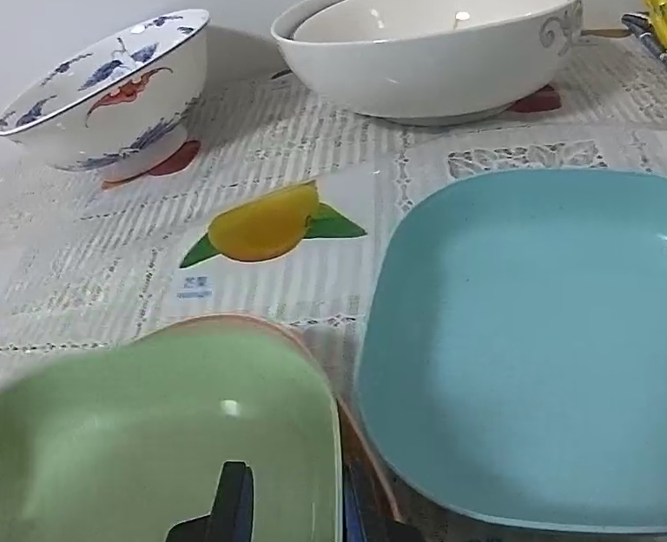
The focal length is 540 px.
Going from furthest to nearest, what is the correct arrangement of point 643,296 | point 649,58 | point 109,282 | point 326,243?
point 649,58
point 109,282
point 326,243
point 643,296

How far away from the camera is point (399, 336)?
0.175 m

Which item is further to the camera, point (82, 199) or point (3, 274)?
point (82, 199)

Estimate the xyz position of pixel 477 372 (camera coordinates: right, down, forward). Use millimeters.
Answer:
(48, 32, 170)

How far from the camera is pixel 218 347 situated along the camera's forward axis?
160 millimetres

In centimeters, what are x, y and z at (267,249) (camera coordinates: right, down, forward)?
(-3.0, -1.0, 24.6)

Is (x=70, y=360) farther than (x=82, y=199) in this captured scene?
No

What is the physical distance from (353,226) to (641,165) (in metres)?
0.145

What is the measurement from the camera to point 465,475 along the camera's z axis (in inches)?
5.66

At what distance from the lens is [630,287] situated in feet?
0.575

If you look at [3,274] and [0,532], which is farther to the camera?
[3,274]

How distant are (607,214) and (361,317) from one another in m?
0.106

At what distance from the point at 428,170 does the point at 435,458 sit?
0.480 feet

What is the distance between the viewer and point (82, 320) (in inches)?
9.94

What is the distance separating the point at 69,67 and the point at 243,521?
0.438 m

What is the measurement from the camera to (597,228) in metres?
0.192

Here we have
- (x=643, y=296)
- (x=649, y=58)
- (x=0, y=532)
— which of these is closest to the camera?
(x=0, y=532)

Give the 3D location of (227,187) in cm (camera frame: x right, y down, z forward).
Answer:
(-6.1, -5.0, 30.9)

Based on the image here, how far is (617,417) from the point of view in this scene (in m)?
0.144

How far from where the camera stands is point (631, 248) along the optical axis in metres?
0.184

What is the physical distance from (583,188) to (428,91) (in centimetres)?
10.1

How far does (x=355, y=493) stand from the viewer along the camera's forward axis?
0.325 feet

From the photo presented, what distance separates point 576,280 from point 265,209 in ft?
0.487
